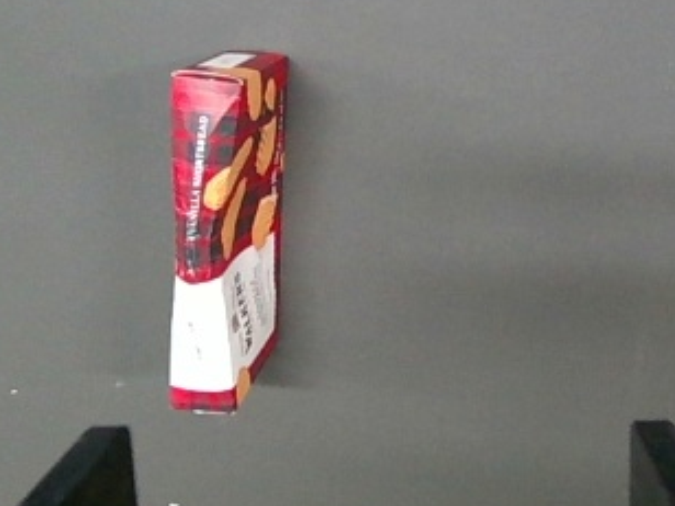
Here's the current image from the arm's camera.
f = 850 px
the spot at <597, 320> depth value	0.568m.
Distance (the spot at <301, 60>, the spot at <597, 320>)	0.262m.
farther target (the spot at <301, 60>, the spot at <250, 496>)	The spot at <250, 496>.
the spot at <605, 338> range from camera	0.572m.
